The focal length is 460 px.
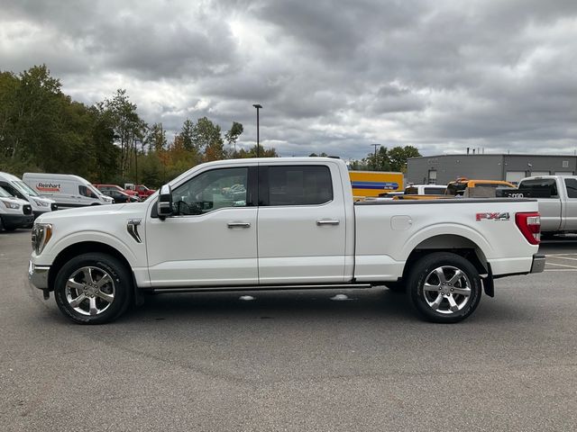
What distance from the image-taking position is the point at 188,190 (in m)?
5.28

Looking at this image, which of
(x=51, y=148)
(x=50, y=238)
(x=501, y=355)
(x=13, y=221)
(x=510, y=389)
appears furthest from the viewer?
(x=51, y=148)

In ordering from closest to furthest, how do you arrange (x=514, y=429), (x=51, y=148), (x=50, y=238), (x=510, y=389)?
(x=514, y=429) → (x=510, y=389) → (x=50, y=238) → (x=51, y=148)

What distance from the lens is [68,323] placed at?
538 cm

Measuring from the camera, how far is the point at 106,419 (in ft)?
10.5

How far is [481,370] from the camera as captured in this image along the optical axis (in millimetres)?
4043

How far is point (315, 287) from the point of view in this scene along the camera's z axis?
17.6 ft

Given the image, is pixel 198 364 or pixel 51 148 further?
pixel 51 148

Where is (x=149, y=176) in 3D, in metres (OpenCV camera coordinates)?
(-20.53, -5.78, 67.69)

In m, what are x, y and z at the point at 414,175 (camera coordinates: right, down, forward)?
(20.36, -6.50, 74.38)

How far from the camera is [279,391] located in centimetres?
362

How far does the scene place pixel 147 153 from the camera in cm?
7456

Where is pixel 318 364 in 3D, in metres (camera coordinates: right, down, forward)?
(0.27, 1.35, 4.18)

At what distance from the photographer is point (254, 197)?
5.30 m

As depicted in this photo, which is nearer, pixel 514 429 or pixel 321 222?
pixel 514 429

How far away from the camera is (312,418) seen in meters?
3.21

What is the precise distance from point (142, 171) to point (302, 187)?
6626cm

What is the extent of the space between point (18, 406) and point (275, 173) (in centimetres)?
331

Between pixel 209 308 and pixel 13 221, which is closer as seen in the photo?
pixel 209 308

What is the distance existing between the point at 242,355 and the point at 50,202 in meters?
17.8

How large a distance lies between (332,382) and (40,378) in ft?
8.05

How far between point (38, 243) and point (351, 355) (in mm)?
3749

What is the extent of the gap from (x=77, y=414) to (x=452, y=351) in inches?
132
